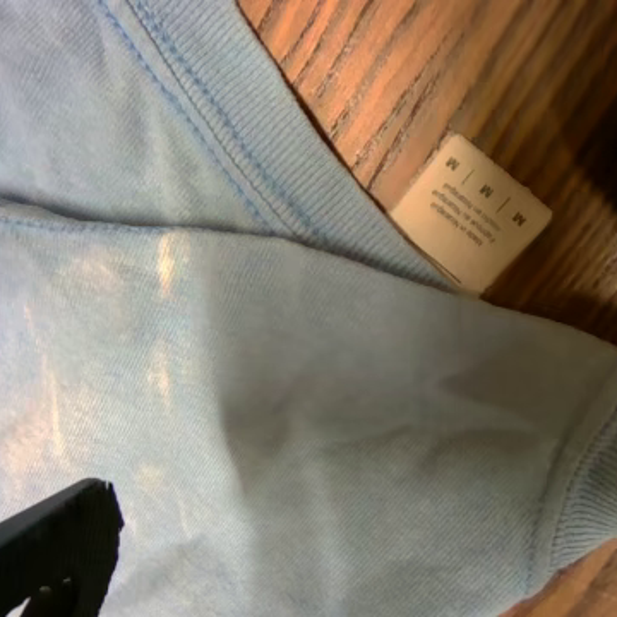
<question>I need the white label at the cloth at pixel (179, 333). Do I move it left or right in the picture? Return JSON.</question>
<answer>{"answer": "left"}</answer>
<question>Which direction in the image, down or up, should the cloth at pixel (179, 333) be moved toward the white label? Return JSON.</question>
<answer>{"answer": "up"}</answer>
